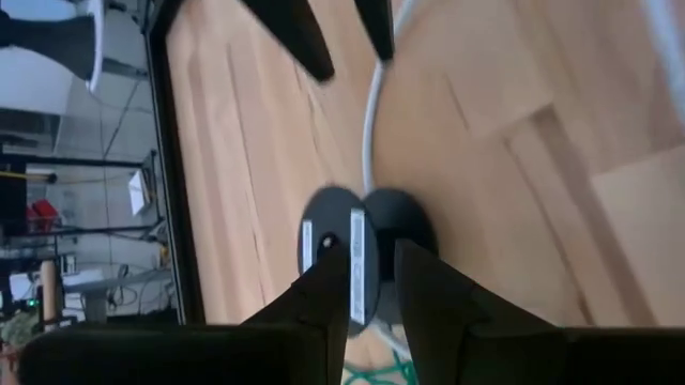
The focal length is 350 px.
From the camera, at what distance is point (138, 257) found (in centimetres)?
306.7

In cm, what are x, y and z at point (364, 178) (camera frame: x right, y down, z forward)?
(1.1, -1.0, 19.6)

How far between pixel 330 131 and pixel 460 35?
95 millimetres

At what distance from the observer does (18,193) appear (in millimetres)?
2057

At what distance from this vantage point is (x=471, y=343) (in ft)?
0.189

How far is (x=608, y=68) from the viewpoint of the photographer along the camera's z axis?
0.118 metres

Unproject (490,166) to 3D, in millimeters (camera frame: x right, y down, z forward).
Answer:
(62, -13, 147)

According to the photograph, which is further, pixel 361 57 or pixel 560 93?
pixel 361 57

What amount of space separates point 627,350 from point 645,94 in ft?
0.373

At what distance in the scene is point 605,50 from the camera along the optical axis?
0.389 ft

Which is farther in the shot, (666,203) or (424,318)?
(666,203)

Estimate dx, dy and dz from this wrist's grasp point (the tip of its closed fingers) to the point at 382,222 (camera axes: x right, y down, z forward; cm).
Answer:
(0.9, -0.5, 7.0)

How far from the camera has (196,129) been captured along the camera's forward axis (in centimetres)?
37.6

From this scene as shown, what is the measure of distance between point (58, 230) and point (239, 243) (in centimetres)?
271.5

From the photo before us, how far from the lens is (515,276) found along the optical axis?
140 millimetres

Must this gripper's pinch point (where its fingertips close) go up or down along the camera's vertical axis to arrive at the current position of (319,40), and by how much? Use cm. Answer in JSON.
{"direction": "up", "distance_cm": 6.7}

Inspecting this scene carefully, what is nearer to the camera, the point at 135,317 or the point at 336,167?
the point at 336,167

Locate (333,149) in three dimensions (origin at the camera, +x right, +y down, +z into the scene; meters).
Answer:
(-0.007, -0.029, 0.218)

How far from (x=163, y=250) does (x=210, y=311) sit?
267.0 centimetres

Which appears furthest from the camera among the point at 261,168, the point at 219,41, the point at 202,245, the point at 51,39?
the point at 51,39

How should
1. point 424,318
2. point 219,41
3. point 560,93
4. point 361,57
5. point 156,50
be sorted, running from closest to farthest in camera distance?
point 424,318 → point 560,93 → point 361,57 → point 219,41 → point 156,50

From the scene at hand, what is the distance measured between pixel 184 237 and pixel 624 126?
382 mm

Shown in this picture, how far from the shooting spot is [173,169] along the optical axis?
0.397 metres

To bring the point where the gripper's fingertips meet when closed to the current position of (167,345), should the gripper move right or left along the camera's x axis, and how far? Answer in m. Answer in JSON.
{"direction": "left", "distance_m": 0.028}

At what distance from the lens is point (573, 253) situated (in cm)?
12.5

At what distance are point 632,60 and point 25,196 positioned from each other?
283.3 centimetres

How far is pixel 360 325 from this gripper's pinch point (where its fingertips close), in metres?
0.042
